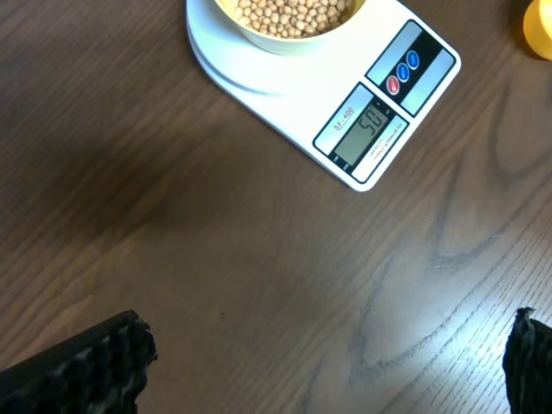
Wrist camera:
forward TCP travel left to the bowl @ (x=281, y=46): 8.3 in
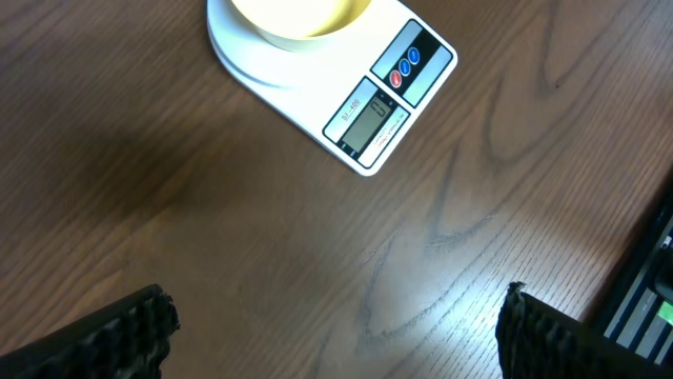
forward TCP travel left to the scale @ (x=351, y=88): 9.6 in
